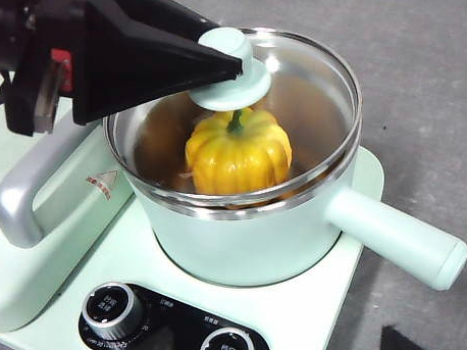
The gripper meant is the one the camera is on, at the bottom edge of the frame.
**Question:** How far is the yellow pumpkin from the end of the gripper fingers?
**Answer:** 22.2 cm

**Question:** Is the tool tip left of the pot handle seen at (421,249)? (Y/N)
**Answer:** Y

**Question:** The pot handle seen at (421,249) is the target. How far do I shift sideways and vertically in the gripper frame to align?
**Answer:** 8.2 cm to the right, then 3.0 cm down

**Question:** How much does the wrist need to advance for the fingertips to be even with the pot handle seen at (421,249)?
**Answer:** 13.3 cm

